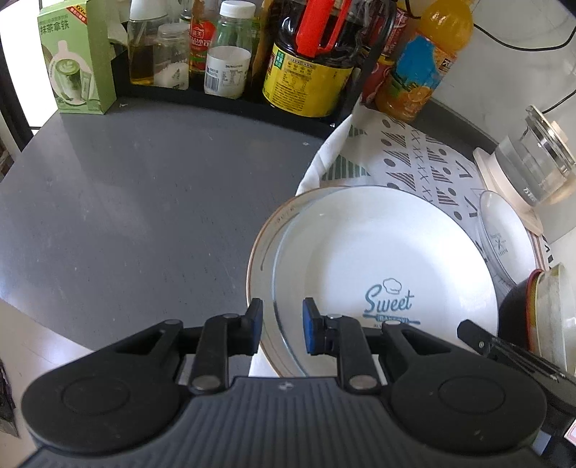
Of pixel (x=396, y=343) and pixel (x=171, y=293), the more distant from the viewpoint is pixel (x=171, y=293).
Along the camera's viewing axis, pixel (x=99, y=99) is 244mm out.
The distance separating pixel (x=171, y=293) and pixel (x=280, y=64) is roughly 261mm.
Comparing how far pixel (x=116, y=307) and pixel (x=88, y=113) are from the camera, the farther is pixel (x=88, y=113).
